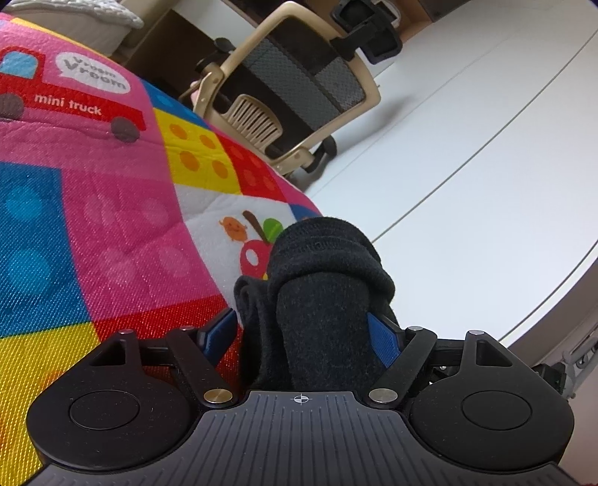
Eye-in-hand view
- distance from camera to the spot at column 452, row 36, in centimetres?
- 90.2 centimeters
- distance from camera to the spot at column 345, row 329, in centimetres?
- 12.2 centimeters
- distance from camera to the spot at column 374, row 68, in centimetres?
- 117.4 centimeters
